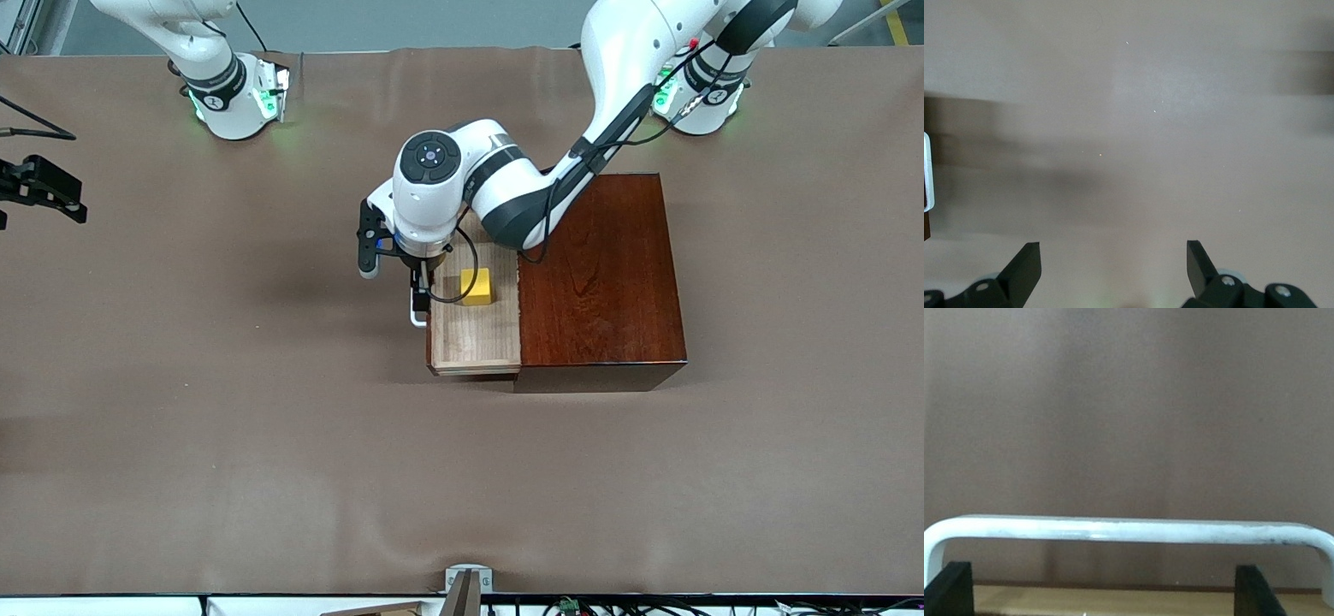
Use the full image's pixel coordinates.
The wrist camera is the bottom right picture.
the handle @ (1129, 530) along-axis offset from fingertips ... 0.5 inches
tool-frame up/down offset to the handle @ (1129, 530) ... Up by 0.7 inches
